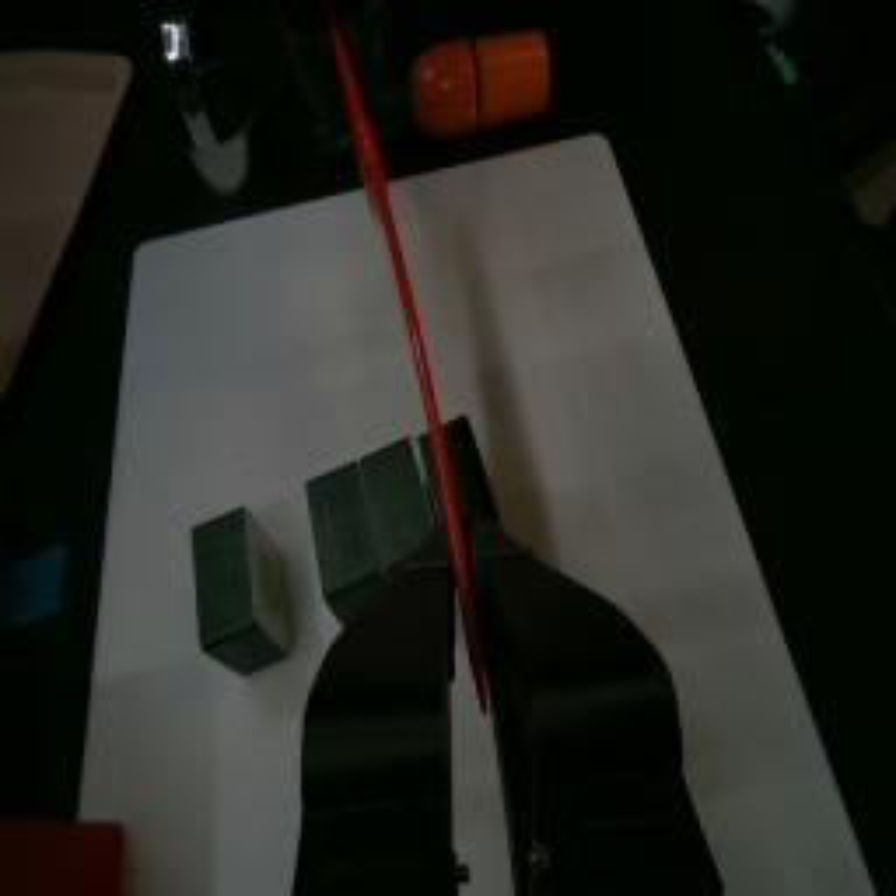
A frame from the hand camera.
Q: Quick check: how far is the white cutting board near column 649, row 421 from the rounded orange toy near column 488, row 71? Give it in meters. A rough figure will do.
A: Around 0.14 m.
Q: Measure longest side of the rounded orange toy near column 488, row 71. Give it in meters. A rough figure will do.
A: Around 0.06 m.
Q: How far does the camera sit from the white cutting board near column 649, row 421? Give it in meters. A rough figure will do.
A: Around 0.21 m.
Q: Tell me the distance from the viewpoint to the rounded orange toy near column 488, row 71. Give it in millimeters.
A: Around 242 mm.
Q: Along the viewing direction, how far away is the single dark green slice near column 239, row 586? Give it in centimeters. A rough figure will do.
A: Around 17 cm.
